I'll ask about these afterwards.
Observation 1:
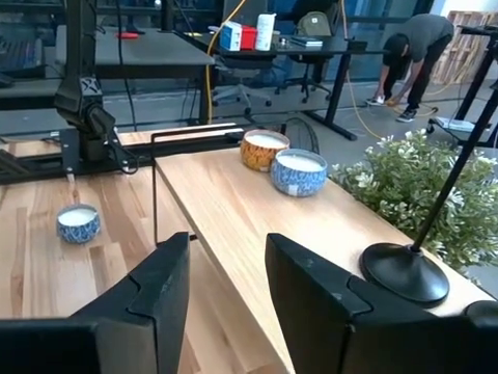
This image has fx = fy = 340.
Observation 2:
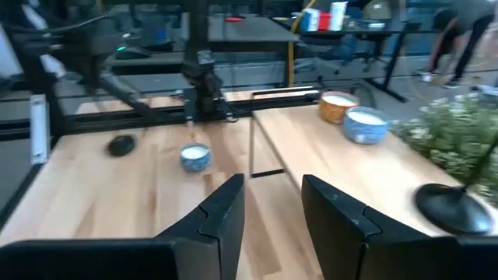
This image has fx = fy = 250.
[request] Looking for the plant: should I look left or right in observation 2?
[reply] right
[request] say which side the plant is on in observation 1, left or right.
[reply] right
